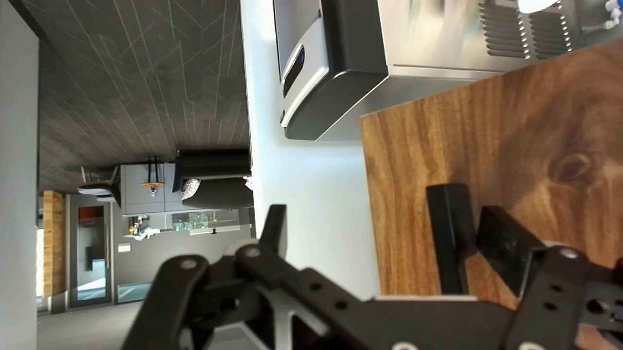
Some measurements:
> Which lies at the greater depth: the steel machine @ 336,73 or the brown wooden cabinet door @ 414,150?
steel machine
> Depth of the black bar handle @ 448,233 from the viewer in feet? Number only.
0.6
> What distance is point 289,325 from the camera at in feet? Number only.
0.3
